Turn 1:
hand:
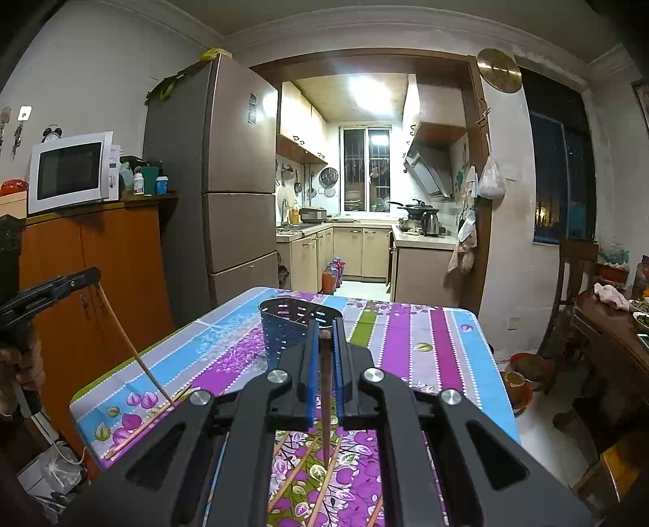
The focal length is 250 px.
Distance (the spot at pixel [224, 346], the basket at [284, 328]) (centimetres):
24.6
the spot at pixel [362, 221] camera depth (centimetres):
329.9
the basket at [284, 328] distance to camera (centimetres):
38.2
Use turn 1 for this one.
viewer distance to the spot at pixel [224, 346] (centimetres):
53.1
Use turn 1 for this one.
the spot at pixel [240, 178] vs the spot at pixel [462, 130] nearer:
spot at pixel [240, 178]
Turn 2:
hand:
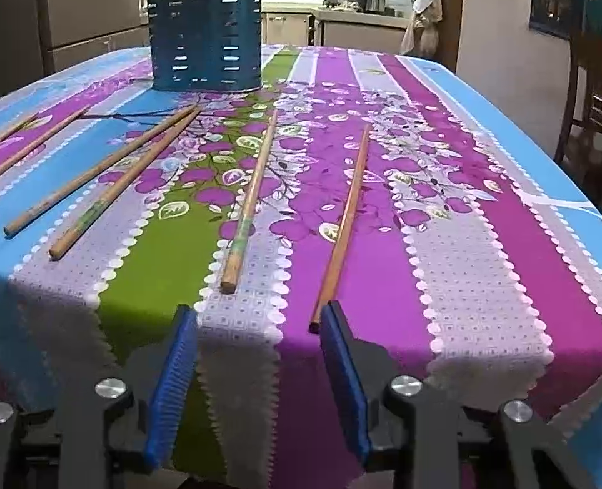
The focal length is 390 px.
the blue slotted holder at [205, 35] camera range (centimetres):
38.0
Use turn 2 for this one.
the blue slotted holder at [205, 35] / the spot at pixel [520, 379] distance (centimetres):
43.1
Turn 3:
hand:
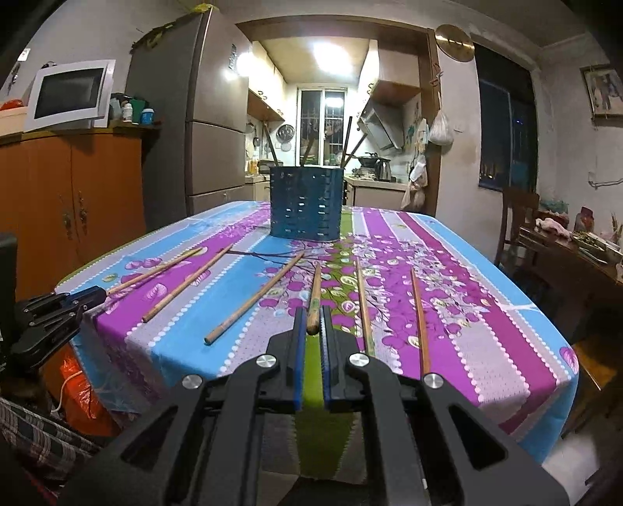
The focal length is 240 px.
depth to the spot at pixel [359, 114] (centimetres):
267.7
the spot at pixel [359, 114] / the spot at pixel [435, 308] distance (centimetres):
313.4
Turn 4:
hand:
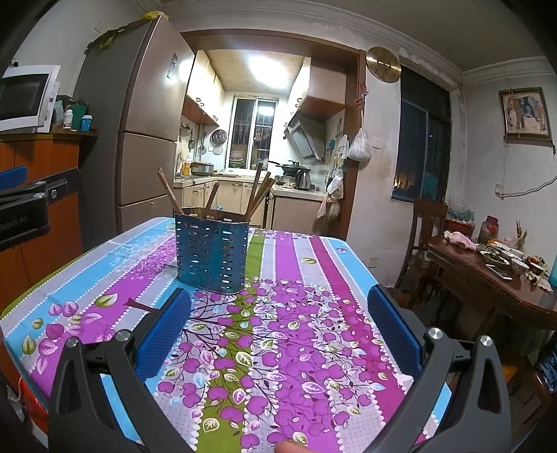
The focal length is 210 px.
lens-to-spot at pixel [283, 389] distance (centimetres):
20.5
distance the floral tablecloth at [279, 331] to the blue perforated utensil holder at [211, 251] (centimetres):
17.7
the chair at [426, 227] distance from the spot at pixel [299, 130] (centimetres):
183.4
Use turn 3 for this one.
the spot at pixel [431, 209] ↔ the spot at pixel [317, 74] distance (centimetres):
270.3
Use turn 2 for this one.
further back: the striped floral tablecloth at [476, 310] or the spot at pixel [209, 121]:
spot at pixel [209, 121]
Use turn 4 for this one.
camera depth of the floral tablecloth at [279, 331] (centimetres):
30.8
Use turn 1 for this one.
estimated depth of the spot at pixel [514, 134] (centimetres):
107.0
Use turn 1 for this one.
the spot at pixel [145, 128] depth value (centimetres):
100.6
